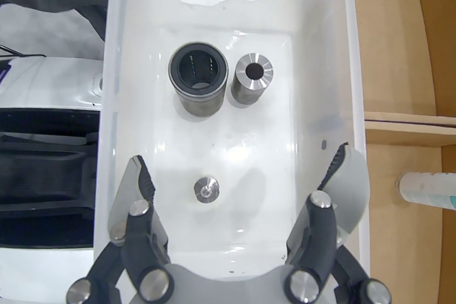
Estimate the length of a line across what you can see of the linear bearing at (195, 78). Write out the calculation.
Physical span ≈ 4.9 cm
Edge pixels: (168, 74), (226, 83)
Span in the image = √((226 − 168)² + (83 − 74)²) = 59 px
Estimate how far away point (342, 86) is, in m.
0.167
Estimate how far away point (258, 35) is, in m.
0.251
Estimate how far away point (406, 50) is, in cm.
27.2
